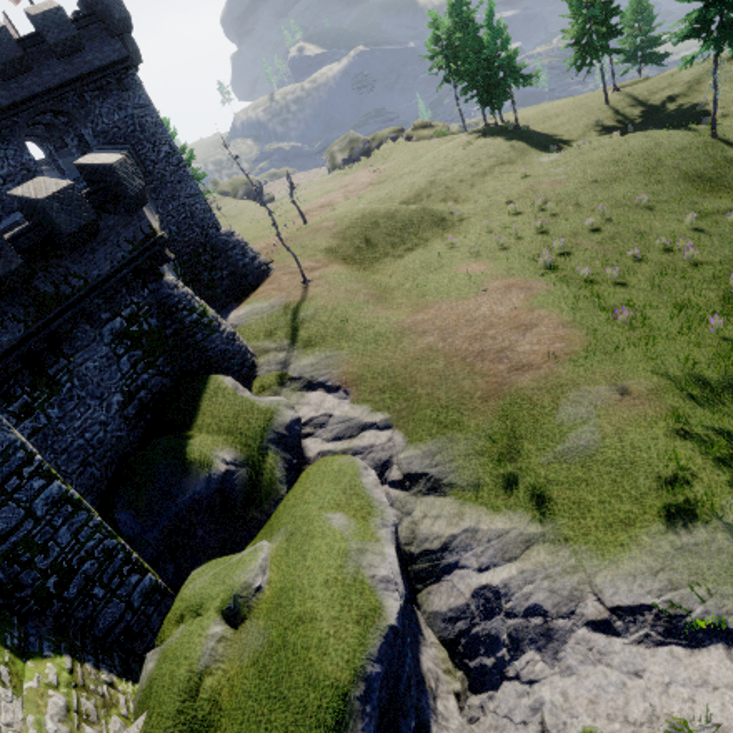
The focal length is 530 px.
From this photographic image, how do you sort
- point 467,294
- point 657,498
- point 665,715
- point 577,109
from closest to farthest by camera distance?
point 665,715, point 657,498, point 467,294, point 577,109

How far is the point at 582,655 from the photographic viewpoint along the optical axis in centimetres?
1090

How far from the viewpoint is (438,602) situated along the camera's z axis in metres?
14.4

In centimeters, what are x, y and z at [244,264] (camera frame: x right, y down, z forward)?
(-704, -598, 3038)

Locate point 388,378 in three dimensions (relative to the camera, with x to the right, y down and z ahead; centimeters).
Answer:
(85, 41, 2005)

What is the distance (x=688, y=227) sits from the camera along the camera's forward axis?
24629 millimetres

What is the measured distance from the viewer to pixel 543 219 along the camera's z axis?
28.7 metres

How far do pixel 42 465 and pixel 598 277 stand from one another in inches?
827

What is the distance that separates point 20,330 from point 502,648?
1584cm

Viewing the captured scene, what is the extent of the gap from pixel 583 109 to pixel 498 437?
4362 cm

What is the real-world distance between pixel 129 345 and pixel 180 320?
2300 millimetres

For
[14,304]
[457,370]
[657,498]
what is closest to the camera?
[657,498]

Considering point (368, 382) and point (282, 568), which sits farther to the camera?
point (368, 382)

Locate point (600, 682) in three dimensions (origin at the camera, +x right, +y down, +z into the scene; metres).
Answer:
(4.33, 5.78, 10.29)

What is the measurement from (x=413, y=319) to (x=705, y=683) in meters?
15.7

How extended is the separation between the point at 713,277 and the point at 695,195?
900 cm

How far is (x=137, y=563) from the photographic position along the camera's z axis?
1411 cm

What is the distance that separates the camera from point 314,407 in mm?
20362

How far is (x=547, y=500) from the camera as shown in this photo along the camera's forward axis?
13963 mm

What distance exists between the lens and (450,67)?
51.6 meters

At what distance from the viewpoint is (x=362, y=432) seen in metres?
18.8

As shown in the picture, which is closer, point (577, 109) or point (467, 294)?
point (467, 294)

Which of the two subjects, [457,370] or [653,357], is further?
[457,370]
